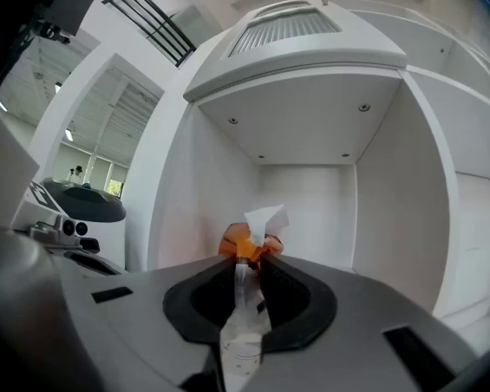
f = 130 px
Along the viewing direction, how far away is the orange pack @ (x=247, y=241), in inches?
4.0 inches

How much greater is the camera distance to the point at (x=243, y=124) than to the point at (x=184, y=130), in inches?
1.3 inches

What's the distance from my viewpoint to the white tissue @ (x=264, y=220), in inches?
4.2 inches

How much distance separates the camera from the point at (x=152, y=140), in inches?
35.8 inches

